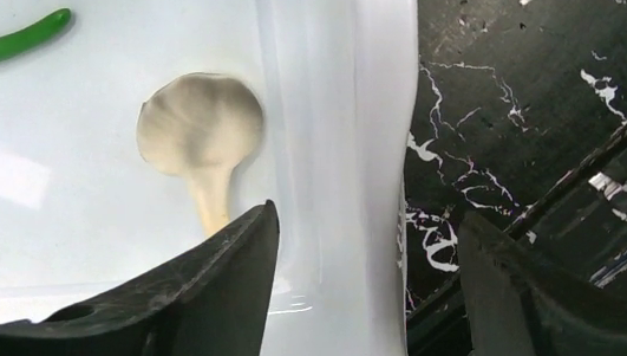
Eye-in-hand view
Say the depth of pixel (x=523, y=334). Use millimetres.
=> Somewhere near 80 mm.
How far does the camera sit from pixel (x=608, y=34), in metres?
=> Close to 0.255 m.
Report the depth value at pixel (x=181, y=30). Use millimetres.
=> It's about 265 mm away.
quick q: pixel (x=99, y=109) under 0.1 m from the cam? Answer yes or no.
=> no
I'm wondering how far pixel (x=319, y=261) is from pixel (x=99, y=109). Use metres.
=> About 0.152 m.
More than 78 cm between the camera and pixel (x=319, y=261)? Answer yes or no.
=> no
